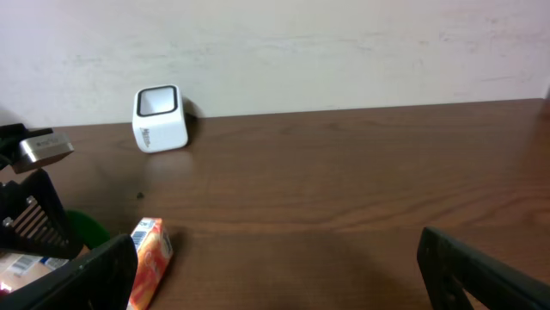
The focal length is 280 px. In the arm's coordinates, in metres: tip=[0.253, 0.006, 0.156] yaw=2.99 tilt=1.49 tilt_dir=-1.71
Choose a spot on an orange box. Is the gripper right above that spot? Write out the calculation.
Orange box: at (149, 233)
Going straight down, the gripper lands: below the picture
Error right in the picture ~ -0.124 m
Error up in the picture ~ 0.122 m
Picture right, in the arm's axes = (cos(yaw), sin(yaw)) = (cos(2.99), sin(2.99)) = (-0.989, 0.151)
Picture up, in the arm's axes = (-sin(yaw), cos(yaw)) = (-0.151, -0.989)
Move = error right * picture right + error up * picture up = -0.124 * (-0.989, 0.151) + 0.122 * (-0.151, -0.989) = (0.104, -0.139) m
Target = tip + move = (0.253, 0.006) + (0.104, -0.139) = (0.357, -0.133) m
Length of the move = sqrt(0.104**2 + (-0.139)**2) = 0.174 m
Lined up (within 0.02 m)? 0.174 >= 0.02, so no
